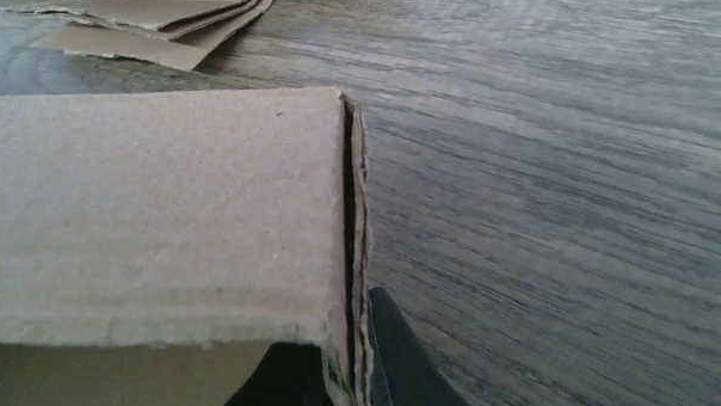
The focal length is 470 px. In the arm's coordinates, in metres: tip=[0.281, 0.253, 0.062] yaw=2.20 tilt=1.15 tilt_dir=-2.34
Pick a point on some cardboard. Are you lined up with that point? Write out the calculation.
Cardboard: pixel (189, 221)
Where the gripper would land if lowered straight down: (407, 372)
Gap right in the image ≈ -0.017 m
Gap up in the image ≈ 0.009 m
Image right, in the arm's axes = (cos(yaw), sin(yaw)) = (cos(2.20), sin(2.20)) = (-0.589, 0.808)
Image up, in the arm's axes = (-sin(yaw), cos(yaw)) = (-0.808, -0.589)
Move = gap right × image right + gap up × image up = -0.017 × (-0.589, 0.808) + 0.009 × (-0.808, -0.589) = (0.003, -0.019) m
Goal = tip + move = (0.281, 0.253) + (0.003, -0.019) = (0.284, 0.234) m
Length of the move = √(0.003² + (-0.019)²) = 0.019 m
Lined up (within 0.02 m)? 0.019 < 0.02, so yes
